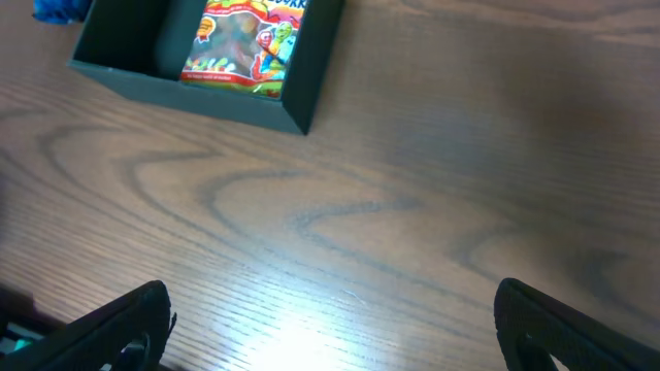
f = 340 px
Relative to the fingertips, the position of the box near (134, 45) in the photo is higher.
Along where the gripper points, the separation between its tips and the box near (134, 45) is 29 cm.
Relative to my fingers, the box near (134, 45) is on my left.
